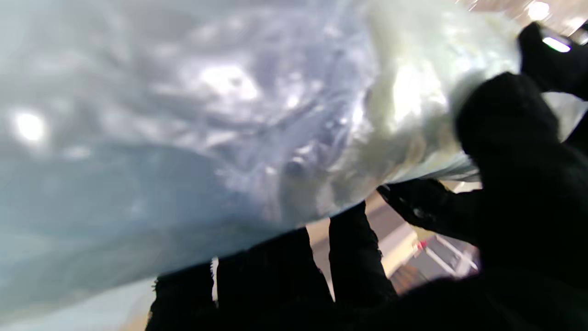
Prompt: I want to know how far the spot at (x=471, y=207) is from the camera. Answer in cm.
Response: About 10.7 centimetres.

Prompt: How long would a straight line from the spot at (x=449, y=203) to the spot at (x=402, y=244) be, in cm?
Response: About 64.8 centimetres.

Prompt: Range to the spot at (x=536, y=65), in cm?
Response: About 9.8 centimetres.

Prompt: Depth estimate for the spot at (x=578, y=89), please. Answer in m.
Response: About 0.099 metres.

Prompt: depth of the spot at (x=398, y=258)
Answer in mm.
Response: About 626 millimetres.

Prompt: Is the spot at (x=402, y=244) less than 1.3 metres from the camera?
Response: Yes.

